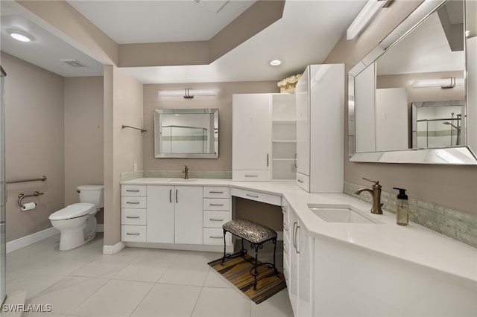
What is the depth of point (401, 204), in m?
1.058
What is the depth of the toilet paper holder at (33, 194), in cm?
262.1
